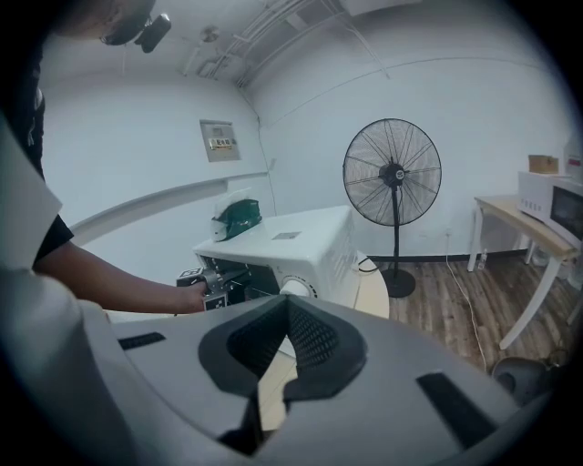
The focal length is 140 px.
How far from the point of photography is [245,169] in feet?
5.396

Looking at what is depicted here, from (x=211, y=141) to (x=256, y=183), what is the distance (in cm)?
77.8

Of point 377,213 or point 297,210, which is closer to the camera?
point 377,213

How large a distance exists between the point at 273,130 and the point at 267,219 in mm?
1831

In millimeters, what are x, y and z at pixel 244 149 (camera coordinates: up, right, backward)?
(1052, -596, -1639)

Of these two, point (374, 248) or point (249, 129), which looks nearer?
point (374, 248)

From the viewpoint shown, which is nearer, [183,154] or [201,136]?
[183,154]

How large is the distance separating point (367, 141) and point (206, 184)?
63.93 inches

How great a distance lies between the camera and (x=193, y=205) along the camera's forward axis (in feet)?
4.258

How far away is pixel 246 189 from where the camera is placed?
0.406 metres

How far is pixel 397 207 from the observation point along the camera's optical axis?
2.989 feet

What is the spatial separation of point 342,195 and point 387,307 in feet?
4.545

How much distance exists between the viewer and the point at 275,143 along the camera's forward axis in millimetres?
1747

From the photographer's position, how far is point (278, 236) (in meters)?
0.250

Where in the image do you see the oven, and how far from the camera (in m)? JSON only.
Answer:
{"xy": [301, 241], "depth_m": 0.197}

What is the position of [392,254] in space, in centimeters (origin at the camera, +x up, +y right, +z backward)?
(-30.5, 121.3, -139.2)

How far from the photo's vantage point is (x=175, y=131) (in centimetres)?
98.0

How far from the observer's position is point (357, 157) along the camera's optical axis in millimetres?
836
